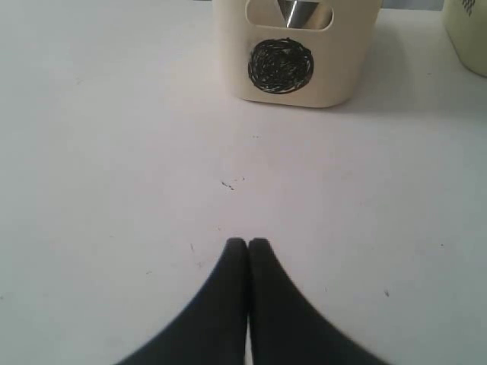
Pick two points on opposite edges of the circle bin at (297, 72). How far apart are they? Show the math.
Actual span ≈ 15.0 cm
Edge pixels: (219, 53), (365, 53)
Span in the image = 365 - 219 = 146 px
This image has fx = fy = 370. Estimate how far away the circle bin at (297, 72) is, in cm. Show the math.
Distance = focal length · actual span / span in the image = 370 · 15.0 / 146 = 38.0 cm
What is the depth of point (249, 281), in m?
0.09
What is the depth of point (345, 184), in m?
0.34
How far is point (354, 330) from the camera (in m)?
0.24
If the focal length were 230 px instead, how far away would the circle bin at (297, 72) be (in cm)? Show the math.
Distance = focal length · actual span / span in the image = 230 · 15.0 / 146 = 23.6 cm
